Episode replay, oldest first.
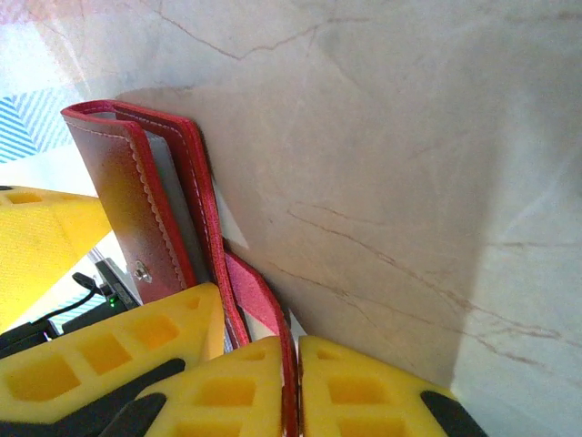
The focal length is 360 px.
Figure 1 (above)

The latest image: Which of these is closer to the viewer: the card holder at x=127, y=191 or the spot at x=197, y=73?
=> spot at x=197, y=73
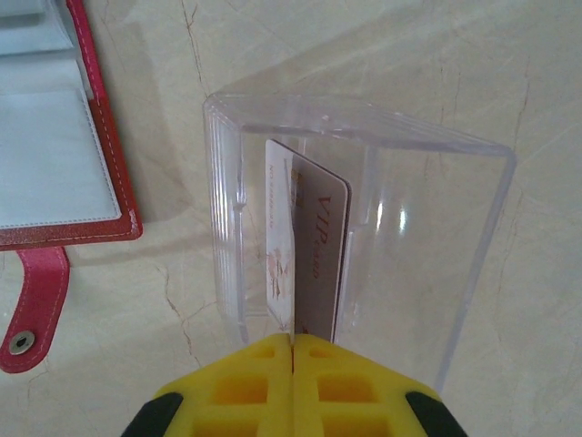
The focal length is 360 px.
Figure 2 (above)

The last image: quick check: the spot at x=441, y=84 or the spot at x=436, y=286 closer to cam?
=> spot at x=441, y=84
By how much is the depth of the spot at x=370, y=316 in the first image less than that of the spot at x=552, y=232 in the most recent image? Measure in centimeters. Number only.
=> 9.2
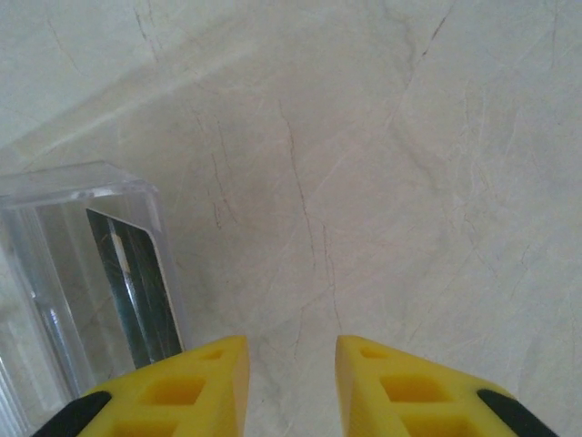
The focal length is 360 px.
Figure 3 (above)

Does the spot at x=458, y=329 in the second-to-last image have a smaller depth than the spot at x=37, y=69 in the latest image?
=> No
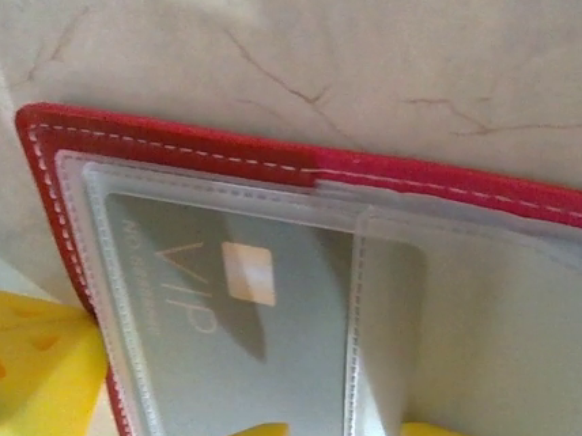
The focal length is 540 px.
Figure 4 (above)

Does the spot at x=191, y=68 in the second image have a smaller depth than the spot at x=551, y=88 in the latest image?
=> No
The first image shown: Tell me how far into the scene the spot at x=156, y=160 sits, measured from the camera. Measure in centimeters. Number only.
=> 9.4
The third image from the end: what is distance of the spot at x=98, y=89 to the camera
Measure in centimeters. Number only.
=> 12.9
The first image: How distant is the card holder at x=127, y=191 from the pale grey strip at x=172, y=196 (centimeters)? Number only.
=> 1.6
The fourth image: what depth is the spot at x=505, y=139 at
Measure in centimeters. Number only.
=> 6.6
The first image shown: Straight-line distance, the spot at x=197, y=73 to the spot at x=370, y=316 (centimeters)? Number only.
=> 6.4
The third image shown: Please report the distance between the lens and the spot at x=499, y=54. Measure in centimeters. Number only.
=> 15.2
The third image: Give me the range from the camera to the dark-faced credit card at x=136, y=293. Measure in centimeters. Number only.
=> 13.6
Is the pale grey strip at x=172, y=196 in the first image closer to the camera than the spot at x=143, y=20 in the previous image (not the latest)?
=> Yes
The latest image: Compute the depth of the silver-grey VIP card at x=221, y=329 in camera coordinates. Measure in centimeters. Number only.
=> 10.0
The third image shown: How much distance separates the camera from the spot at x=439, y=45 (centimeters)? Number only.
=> 14.6
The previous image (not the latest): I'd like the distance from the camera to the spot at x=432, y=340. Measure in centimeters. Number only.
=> 18.6
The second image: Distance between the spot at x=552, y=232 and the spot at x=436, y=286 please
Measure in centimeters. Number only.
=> 5.7
